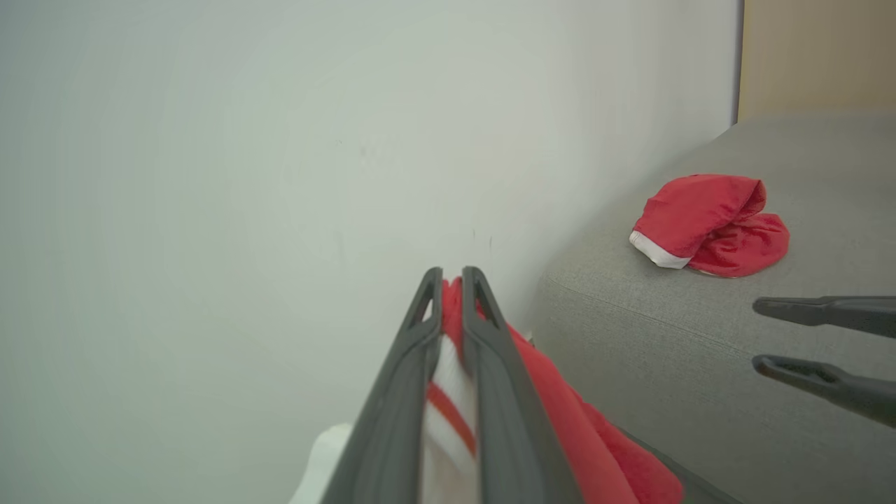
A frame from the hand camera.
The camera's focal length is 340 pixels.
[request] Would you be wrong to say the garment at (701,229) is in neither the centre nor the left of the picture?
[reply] no
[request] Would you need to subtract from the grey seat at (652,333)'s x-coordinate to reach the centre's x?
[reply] yes
